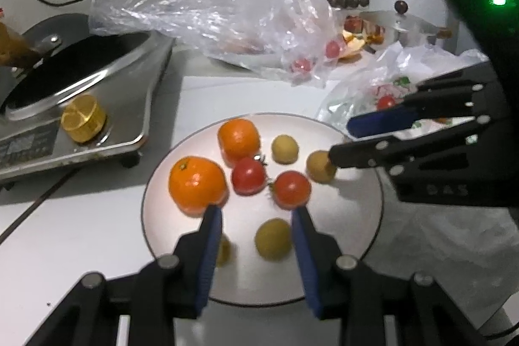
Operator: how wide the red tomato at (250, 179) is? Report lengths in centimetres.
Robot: Just about 2.7 centimetres.
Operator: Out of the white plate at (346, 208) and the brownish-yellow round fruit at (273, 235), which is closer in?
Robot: The brownish-yellow round fruit is closest.
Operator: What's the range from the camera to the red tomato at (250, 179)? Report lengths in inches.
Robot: Close to 7.7 inches.
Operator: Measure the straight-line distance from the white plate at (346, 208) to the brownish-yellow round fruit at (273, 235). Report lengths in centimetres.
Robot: It comes to 6.5 centimetres.
